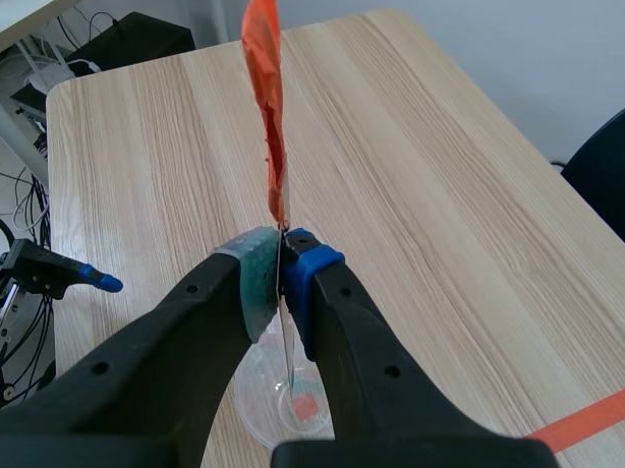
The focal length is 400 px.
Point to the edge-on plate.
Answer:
(290, 347)

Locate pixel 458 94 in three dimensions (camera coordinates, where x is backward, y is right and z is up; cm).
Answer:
(-56.7, 21.1, 20.2)

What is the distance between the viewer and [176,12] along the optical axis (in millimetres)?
1055

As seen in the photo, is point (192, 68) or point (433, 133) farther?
point (192, 68)

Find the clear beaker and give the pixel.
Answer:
(292, 405)

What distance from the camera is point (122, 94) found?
0.571 metres

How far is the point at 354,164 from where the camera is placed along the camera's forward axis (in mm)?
500

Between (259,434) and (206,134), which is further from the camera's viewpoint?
(206,134)

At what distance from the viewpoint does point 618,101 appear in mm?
668

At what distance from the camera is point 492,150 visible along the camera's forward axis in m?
0.510

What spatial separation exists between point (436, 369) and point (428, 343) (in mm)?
25

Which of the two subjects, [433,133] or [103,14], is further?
[103,14]

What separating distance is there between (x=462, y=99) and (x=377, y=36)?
0.614 feet

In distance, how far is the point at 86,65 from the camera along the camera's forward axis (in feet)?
3.162

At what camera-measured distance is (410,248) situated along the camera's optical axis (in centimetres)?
43.6

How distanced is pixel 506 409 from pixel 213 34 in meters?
1.100

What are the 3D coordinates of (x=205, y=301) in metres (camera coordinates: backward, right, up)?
(-0.085, -0.023, -0.014)

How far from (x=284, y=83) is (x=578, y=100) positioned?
549mm

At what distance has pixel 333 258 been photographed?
4.05 inches
